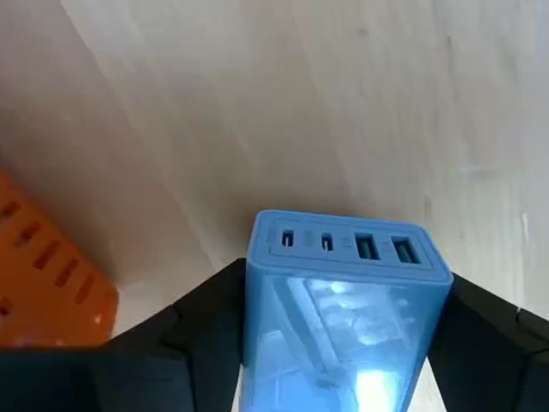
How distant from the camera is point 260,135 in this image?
0.098 m

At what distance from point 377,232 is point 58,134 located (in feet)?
0.285

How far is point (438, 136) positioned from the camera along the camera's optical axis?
9.5 centimetres

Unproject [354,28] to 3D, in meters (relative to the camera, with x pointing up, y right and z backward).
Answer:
(0.040, 0.018, -0.085)

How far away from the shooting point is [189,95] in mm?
94

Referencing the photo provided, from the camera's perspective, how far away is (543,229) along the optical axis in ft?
0.353

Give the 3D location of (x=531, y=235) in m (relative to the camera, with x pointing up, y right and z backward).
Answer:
(-0.009, 0.078, -0.109)

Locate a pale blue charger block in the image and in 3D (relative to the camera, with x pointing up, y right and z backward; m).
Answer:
[345,293], at (-0.018, 0.015, -0.079)

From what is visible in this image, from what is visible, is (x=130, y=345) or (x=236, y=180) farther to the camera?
(x=236, y=180)

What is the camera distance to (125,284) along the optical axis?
0.126 meters

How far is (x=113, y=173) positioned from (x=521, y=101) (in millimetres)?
109

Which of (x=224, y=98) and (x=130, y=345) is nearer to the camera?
(x=130, y=345)

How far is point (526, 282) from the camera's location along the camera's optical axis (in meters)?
0.118

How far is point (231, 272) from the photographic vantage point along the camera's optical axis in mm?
94

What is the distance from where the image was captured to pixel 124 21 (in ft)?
0.286

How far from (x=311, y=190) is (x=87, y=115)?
6.2 centimetres

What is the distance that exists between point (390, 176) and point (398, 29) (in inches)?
1.46
